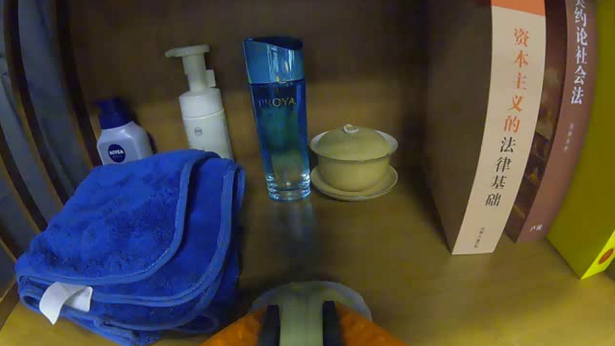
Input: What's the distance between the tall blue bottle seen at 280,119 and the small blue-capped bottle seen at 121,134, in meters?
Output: Close to 0.181 meters.
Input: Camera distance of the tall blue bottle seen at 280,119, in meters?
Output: Somewhere near 0.261 meters.
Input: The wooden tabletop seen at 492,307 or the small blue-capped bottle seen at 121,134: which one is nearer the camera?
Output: The wooden tabletop is closer to the camera.
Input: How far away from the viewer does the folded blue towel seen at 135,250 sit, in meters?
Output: Estimated at 0.180 meters.
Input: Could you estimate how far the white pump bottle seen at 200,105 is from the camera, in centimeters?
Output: 29.7 centimeters from the camera.
